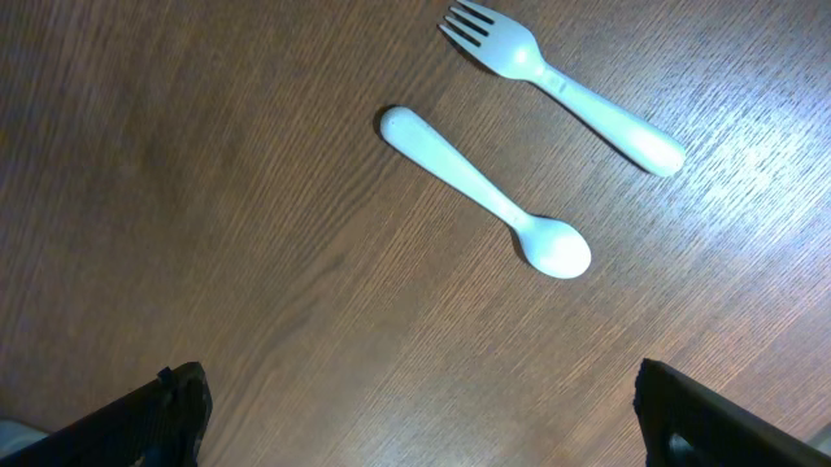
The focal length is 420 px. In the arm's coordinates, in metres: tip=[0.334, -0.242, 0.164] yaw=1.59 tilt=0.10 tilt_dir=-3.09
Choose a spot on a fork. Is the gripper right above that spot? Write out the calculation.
Fork: pixel (500, 43)
Where the gripper would land: (414, 197)
Offset right in the image ≈ 0.044 m
Offset up in the image ≈ 0.085 m
Image right, in the arm's axes = (cos(yaw), sin(yaw)) = (cos(1.59), sin(1.59)) = (-0.019, 1.000)
Image up, in the arm's axes = (-sin(yaw), cos(yaw)) = (-1.000, -0.019)
Move = offset right × image right + offset up × image up = 0.044 × (-0.019, 1.000) + 0.085 × (-1.000, -0.019) = (-0.086, 0.042) m
Goal = tip + move = (0.334, -0.242) + (-0.086, 0.042) = (0.248, -0.200) m
Distance to move = √((-0.086)² + 0.042²) = 0.096 m
Lined up (within 0.02 m)? 0.096 ≥ 0.02, so no
